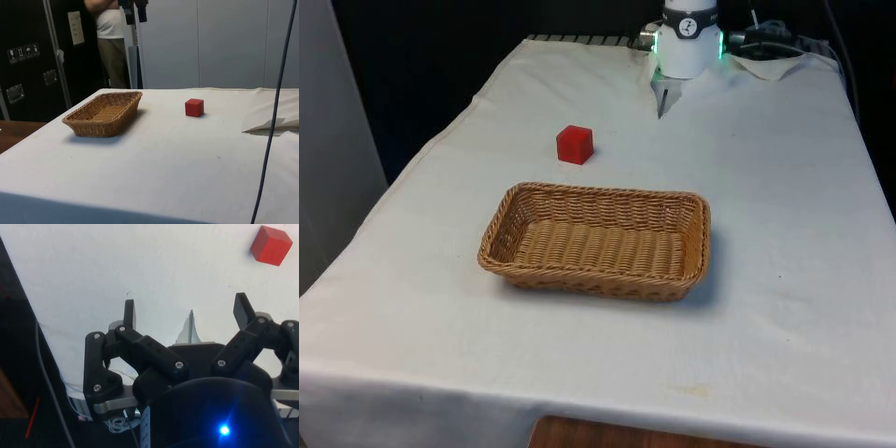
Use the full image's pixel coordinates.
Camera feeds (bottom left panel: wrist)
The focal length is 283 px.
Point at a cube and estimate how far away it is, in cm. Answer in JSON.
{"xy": [271, 245], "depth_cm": 51.0}
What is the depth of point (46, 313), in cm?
69.8
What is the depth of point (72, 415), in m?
1.077
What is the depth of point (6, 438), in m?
1.059
